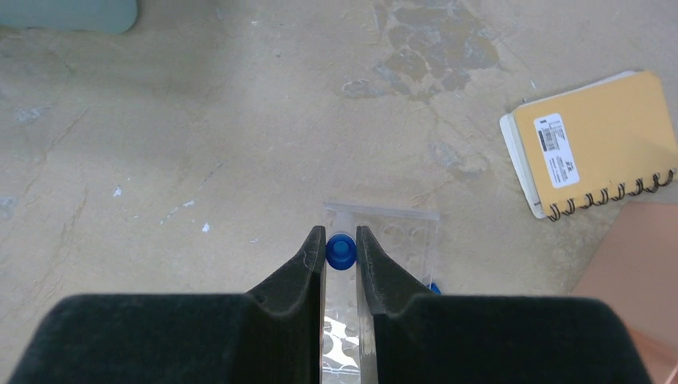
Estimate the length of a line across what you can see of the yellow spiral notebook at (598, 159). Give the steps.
Physical size ≈ 8.2 cm
Edges: (576, 90), (611, 200)
Apparent size = sqrt((611 - 576)^2 + (200 - 90)^2) = 115 px
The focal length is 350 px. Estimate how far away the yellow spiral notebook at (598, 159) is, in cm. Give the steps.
Distance = focal length * physical size / apparent size = 350 * 8.2 / 115 = 25.0 cm
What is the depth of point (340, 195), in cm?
25.6
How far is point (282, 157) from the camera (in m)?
0.255
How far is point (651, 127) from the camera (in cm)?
24.1
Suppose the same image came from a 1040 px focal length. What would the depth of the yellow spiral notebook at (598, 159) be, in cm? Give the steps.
Distance = focal length * physical size / apparent size = 1040 * 8.2 / 115 = 74.2 cm
